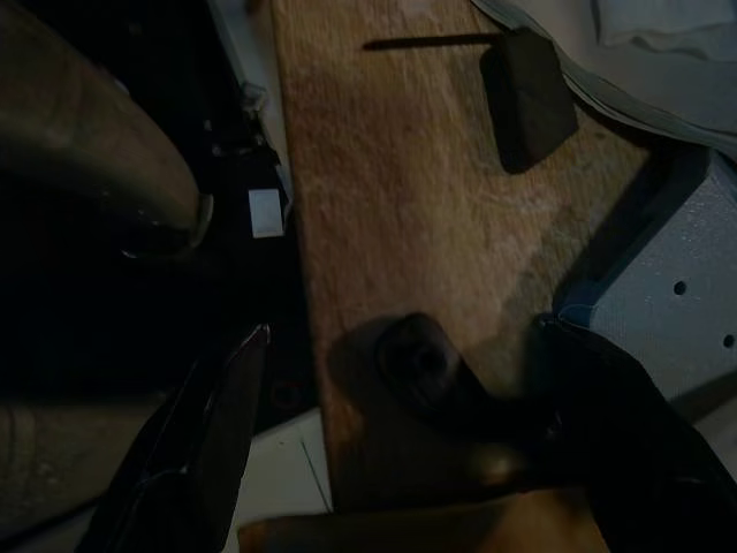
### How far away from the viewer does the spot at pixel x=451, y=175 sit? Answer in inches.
5.0 in

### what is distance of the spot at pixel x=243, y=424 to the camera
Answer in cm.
9.2 cm

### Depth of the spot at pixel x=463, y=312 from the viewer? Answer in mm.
119 mm

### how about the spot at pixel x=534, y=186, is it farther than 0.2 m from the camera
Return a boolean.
false

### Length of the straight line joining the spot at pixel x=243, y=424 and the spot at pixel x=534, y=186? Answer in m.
0.097 m

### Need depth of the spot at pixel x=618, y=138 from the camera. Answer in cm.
13.6 cm

